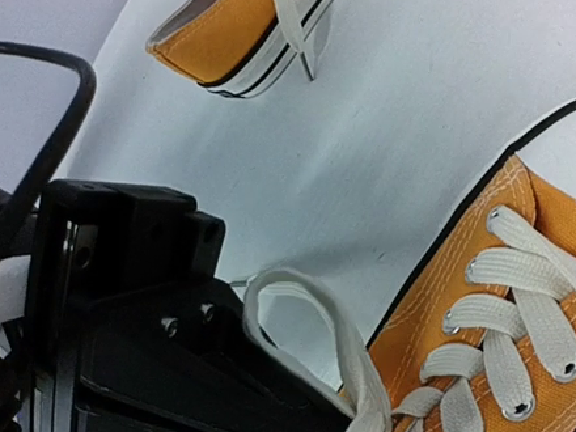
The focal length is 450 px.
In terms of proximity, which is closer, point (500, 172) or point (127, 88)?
point (500, 172)

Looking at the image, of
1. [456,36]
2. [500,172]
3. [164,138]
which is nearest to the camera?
[500,172]

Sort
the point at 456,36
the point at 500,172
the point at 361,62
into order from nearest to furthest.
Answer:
the point at 500,172 → the point at 456,36 → the point at 361,62

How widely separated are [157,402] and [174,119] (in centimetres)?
27.6

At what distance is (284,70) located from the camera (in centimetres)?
27.1

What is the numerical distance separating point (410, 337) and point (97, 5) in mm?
573

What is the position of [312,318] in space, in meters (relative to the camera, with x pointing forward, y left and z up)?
(0.214, -0.012, -0.050)

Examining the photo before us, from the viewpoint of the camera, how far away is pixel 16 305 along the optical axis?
116mm

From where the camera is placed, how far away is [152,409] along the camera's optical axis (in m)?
0.11

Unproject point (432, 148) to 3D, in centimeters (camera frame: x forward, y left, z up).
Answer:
(19.2, -6.4, 3.1)

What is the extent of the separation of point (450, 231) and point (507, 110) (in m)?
0.07

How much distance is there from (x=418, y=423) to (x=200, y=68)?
22.4 centimetres

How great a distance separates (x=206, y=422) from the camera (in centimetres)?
10.8

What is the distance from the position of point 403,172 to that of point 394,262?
4.1cm

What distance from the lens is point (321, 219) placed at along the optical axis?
22.5 centimetres

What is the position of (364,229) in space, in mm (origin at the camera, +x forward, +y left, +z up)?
(207, -35, -6)

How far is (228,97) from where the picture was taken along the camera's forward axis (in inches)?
11.16

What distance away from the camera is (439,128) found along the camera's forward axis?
19.2 centimetres

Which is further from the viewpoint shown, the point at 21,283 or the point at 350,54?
the point at 350,54

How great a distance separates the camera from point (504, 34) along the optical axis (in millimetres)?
179

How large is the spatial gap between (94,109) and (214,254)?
1.343 feet

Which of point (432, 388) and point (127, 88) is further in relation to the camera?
point (127, 88)

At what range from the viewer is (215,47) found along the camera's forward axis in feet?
0.82
